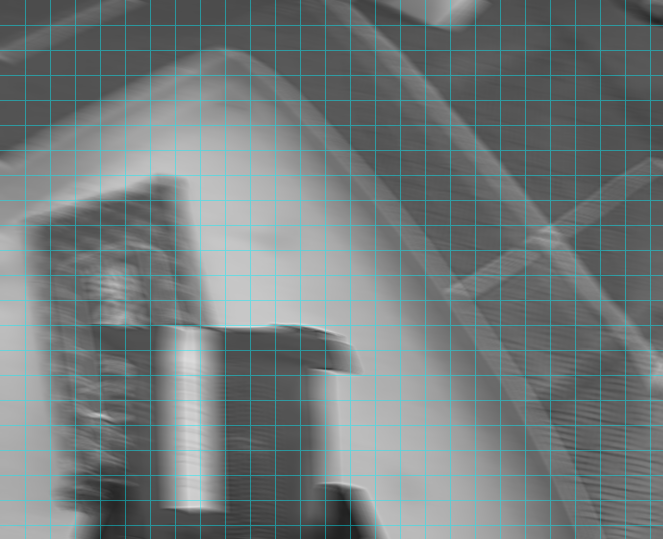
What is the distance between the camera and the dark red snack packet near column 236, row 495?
Depth: 4.0 inches.
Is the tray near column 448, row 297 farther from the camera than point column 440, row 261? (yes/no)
no
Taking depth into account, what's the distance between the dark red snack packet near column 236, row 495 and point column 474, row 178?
About 6.3 inches, straight-line.
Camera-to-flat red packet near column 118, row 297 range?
7.3 inches or so.
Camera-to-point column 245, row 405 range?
Roughly 4.3 inches.
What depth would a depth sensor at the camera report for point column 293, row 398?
4.4 inches or so.
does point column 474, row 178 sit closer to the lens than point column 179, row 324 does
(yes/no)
no
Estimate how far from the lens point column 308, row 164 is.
I'd estimate 8.3 inches.
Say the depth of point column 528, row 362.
Estimated at 7.4 inches.
